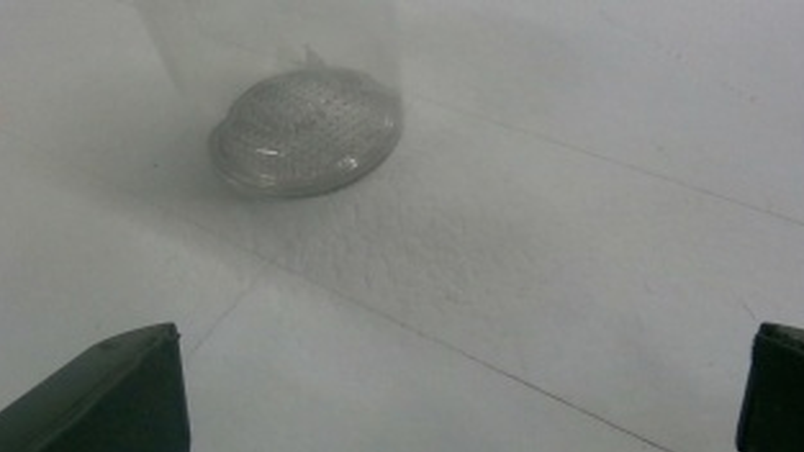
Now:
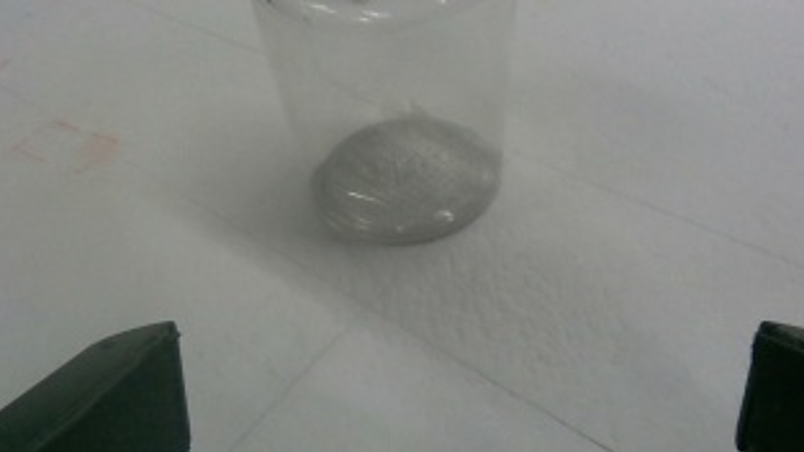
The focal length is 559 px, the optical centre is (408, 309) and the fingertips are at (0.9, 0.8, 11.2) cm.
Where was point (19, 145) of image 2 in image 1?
out of view
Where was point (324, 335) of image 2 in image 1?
[228, 294]
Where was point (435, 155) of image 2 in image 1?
[334, 104]
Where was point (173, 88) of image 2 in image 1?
[50, 52]
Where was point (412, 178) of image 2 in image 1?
[312, 129]
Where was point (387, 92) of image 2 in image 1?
[281, 42]
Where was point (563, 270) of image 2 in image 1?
[468, 209]
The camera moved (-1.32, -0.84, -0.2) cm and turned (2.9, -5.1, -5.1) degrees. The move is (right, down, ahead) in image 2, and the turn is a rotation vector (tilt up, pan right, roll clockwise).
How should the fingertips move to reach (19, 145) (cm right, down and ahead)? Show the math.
Match in image 1: out of view, so can't triangulate
Depth ≈ 25.5 cm
Right of the camera ≈ -18.0 cm
Down from the camera ≈ -7.6 cm
From the fingertips = (right, down, depth) - fingertips = (-18.0, -7.6, 25.5) - (0.9, 0.8, 11.2) = (-18.9, -8.4, 14.3) cm
Between the fingers? no
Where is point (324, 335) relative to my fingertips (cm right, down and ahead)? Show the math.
Match in image 1: (228, 294)
Lens distortion: small
Without the rotation = (228, 294) rotated by (-2.9, 5.1, 5.1) degrees = (282, 309)
Disparity in x = 282 - 324 = -42 px
Pixels from centre = 282 - 408 = -126 px
Depth = (focal length * move right - pixels from centre * move ahead) / disparity = (559 * (-1.32) - (-126) * (-0.2)) / (-42) = (-737.88 - 25.2) / (-42) = -763.08 / (-42) = 18.2 cm
Right of the camera = (x - centre x) * depth / focal length = (324 - 408) * 18.2 / 559 = -2.7 cm
Down from the camera = (y - centre y) * depth / focal length = (335 - 309) * 18.2 / 559 = 0.8 cm
From the fingertips = (right, down, depth) - fingertips = (-2.7, 0.8, 18.2) - (0.9, 0.8, 11.2) = (-3.6, 0.0, 7.0) cm
Between the fingers? no
